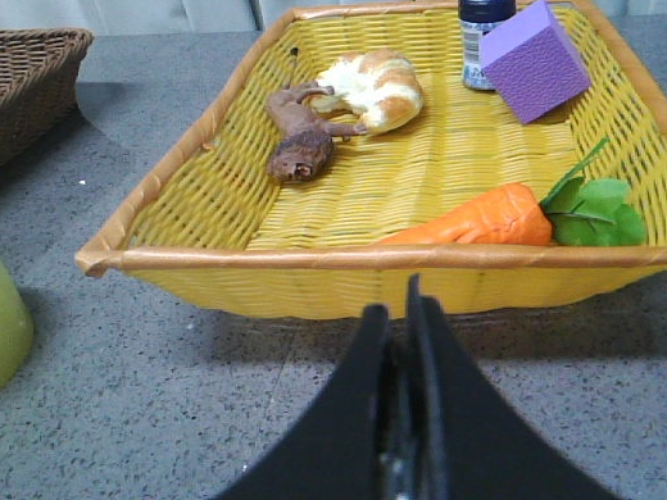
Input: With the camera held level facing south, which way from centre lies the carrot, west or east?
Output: West.
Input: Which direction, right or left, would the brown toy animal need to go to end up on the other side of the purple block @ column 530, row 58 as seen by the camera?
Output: Right.
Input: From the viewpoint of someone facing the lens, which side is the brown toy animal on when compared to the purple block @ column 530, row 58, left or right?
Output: Right.
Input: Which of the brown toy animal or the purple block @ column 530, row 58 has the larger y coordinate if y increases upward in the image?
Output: The purple block.
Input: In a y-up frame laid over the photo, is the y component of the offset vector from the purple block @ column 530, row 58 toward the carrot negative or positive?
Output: Negative.
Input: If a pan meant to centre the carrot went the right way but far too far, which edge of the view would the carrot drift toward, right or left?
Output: Left.
